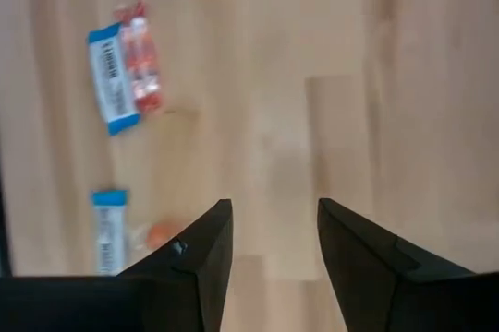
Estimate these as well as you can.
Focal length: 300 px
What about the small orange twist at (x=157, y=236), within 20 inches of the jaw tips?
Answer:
Yes
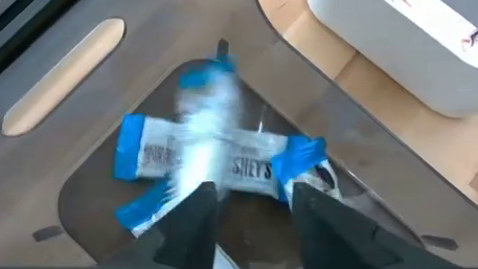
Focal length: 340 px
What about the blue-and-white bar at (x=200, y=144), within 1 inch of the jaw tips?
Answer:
No
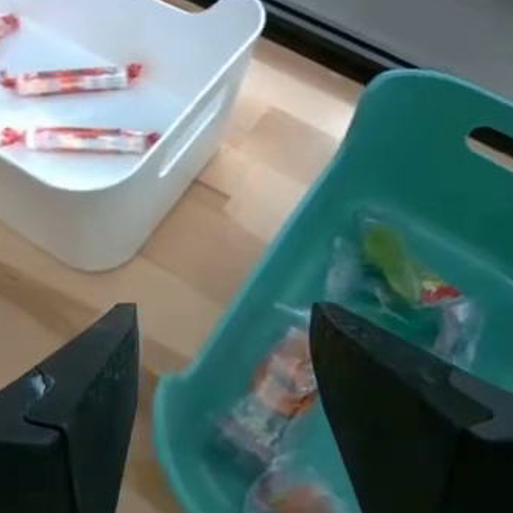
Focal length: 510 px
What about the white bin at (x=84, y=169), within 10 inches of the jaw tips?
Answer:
Yes
